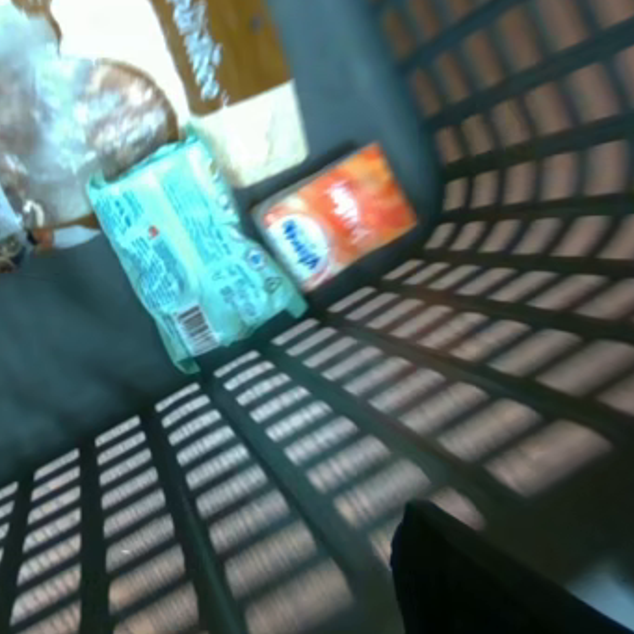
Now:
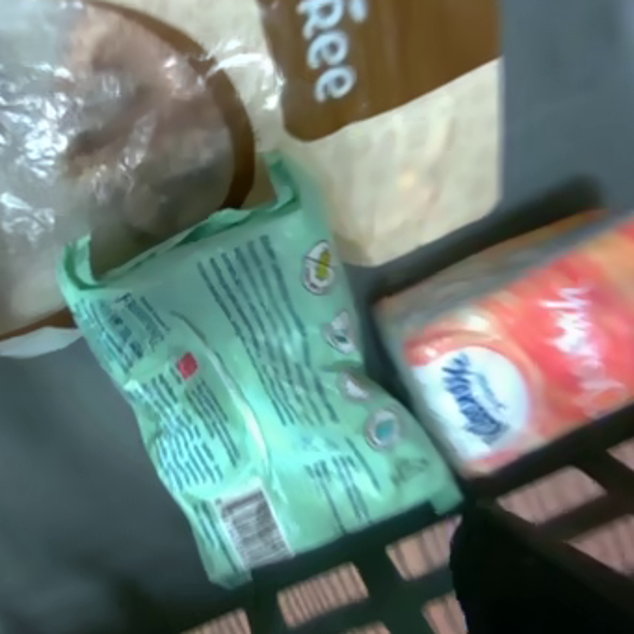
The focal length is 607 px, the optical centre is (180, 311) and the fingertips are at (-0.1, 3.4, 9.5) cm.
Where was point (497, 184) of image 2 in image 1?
[304, 146]
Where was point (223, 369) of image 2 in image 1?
[171, 233]
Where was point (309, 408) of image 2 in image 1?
[216, 249]
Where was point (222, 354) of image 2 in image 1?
[170, 224]
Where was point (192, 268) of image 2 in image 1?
[152, 175]
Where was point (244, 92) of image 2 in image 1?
[169, 95]
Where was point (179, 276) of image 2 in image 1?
[146, 179]
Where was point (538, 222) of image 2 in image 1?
[326, 162]
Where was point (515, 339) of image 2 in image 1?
[315, 210]
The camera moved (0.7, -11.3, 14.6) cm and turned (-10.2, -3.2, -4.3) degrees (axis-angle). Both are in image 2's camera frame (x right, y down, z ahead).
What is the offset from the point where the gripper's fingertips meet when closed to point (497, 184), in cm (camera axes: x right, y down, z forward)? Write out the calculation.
Match in image 1: (304, 146)
Lens distortion: small
Without the rotation = (304, 146) rotated by (10.2, 3.2, 4.3) degrees = (367, 32)
Shift in y = 32 − 184 = -152 px
Pixels from centre = 32 − 311 = -279 px
Depth = (focal length × move down − pixels from centre × move ahead) ÷ shift = (607 × (-11.3) − (-279) × 14.6) ÷ (-152) = (-6859.1 − (-4073.4)) ÷ (-152) = -2785.7 ÷ (-152) = 18.3 cm
Right of the camera = (x − centre x) × depth ÷ focal length = (497 − 180) × 18.3 ÷ 607 = 9.6 cm
Down from the camera = (y − centre y) × depth ÷ focal length = (184 − 311) × 18.3 ÷ 607 = -3.8 cm
Offset = (right, down, depth) − fingertips = (9.6, -3.8, 18.3) − (-0.1, 3.4, 9.5) = (9.7, -7.2, 8.8) cm
Is that point where the fingertips would close? no
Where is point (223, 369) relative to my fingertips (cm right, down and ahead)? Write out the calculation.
Match in image 1: (171, 233)
Lens distortion: small
Without the rotation = (171, 233) rotated by (10.2, 3.2, 4.3) degrees = (216, 120)
Shift in y = 120 − 369 = -249 px
Pixels from centre = 120 − 311 = -191 px
Depth = (focal length × move down − pixels from centre × move ahead) ÷ shift = (607 × (-11.3) − (-191) × 14.6) ÷ (-249) = (-6859.1 − (-2788.6)) ÷ (-249) = -4070.5 ÷ (-249) = 16.3 cm
Right of the camera = (x − centre x) × depth ÷ focal length = (223 − 180) × 16.3 ÷ 607 = 1.2 cm
Down from the camera = (y − centre y) × depth ÷ focal length = (369 − 311) × 16.3 ÷ 607 = 1.6 cm
Offset = (right, down, depth) − fingertips = (1.2, 1.6, 16.3) − (-0.1, 3.4, 9.5) = (1.3, -1.8, 6.8) cm
Is that point where the fingertips would close? no
